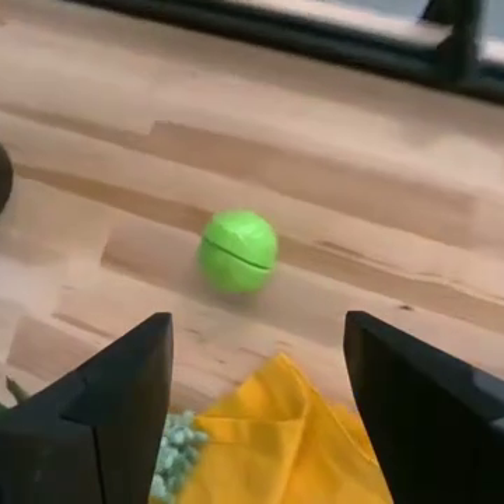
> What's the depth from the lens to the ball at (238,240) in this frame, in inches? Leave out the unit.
11.0
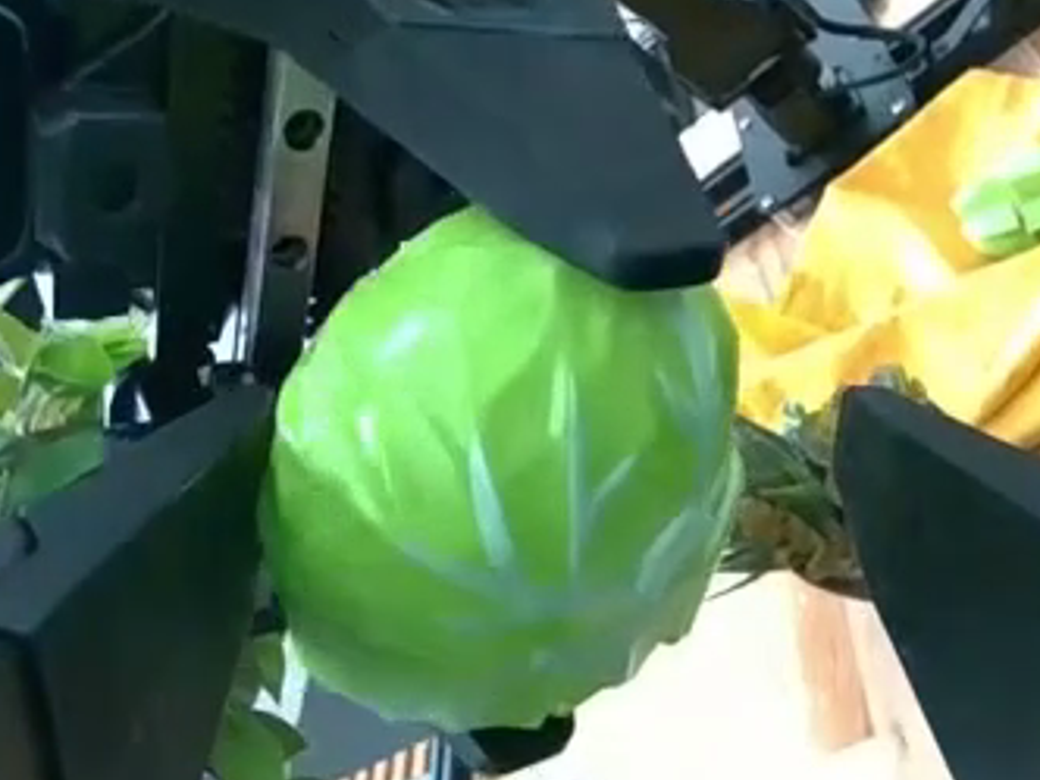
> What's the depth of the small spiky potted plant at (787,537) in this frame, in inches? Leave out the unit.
17.7
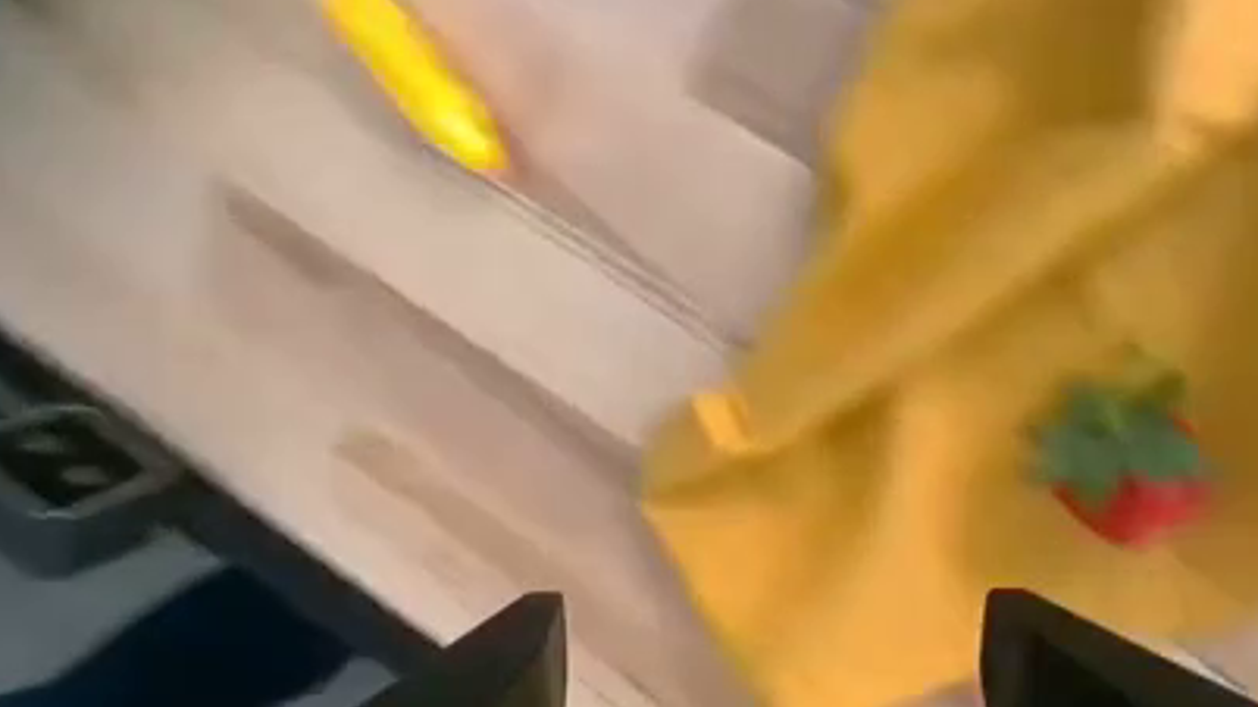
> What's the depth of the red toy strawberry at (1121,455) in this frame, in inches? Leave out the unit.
8.5
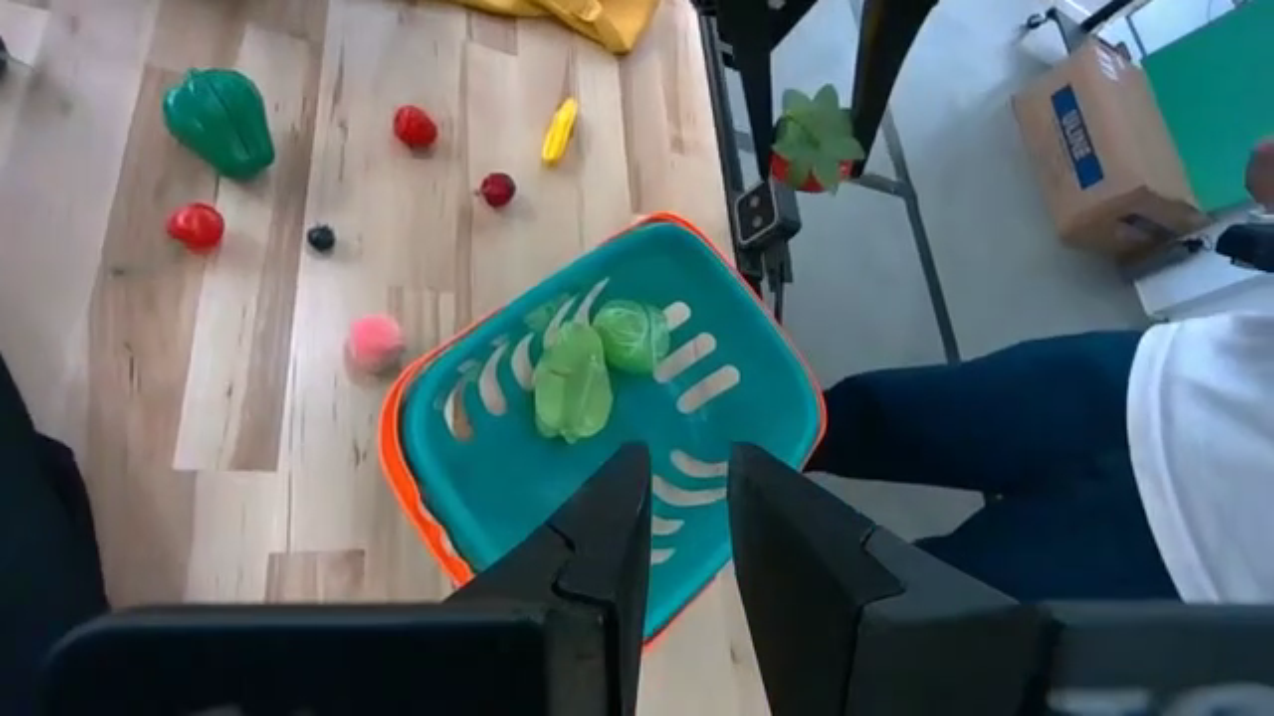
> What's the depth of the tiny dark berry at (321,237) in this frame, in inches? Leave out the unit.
14.5
